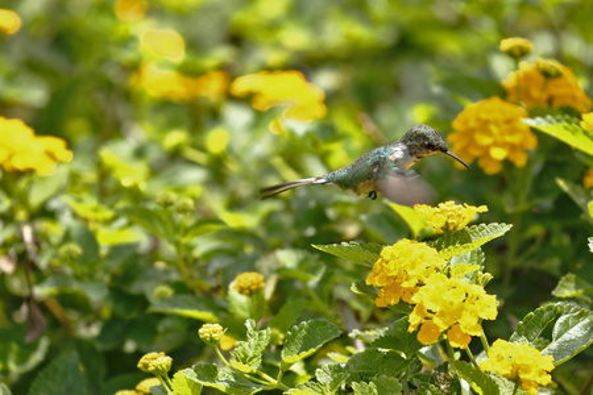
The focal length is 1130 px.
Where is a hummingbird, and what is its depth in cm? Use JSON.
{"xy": [384, 170], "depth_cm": 48.1}
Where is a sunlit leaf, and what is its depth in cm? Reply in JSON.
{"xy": [353, 252], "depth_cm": 43.2}
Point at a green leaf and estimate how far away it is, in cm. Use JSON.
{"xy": [468, 238], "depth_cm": 43.0}
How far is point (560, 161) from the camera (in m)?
0.55
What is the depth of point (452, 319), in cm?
40.9
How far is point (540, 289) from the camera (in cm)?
56.9
